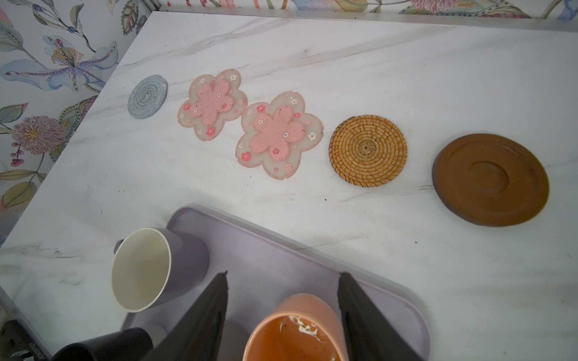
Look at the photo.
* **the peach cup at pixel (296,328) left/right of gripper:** Right.
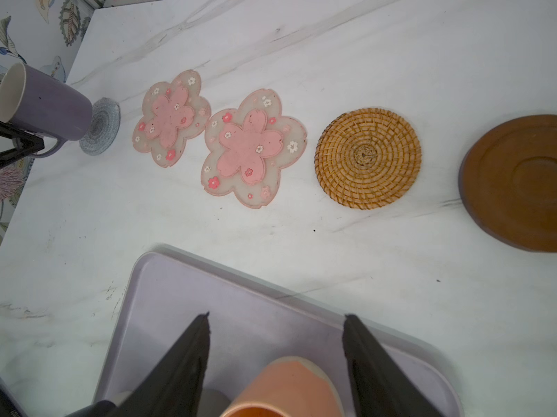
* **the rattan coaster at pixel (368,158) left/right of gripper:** Right.
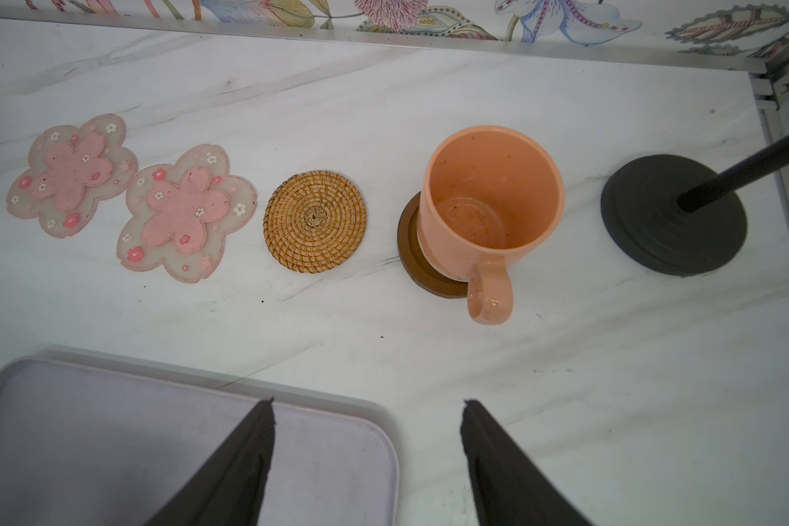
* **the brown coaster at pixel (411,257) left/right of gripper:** Right.
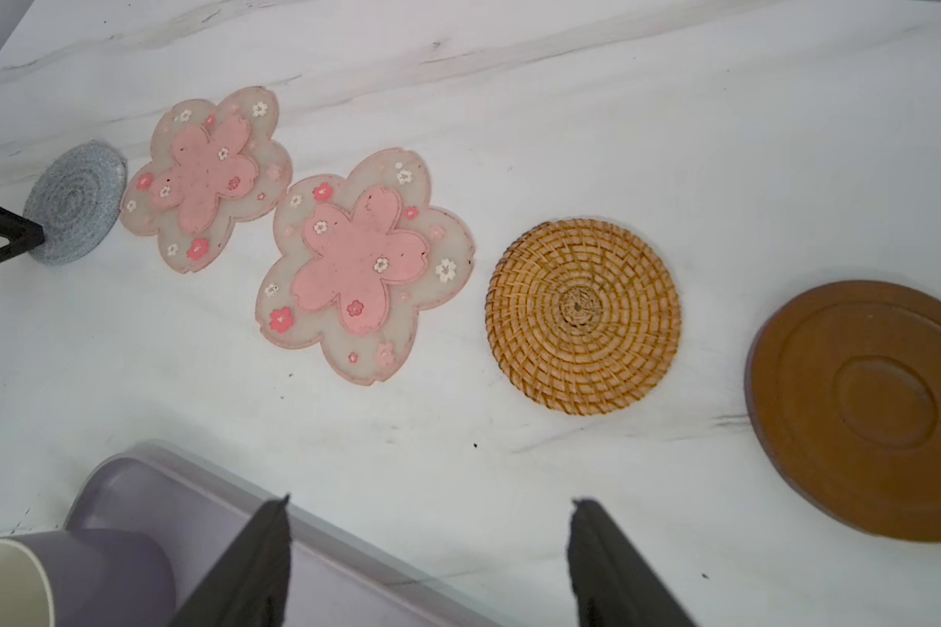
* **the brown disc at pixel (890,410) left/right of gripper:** Right.
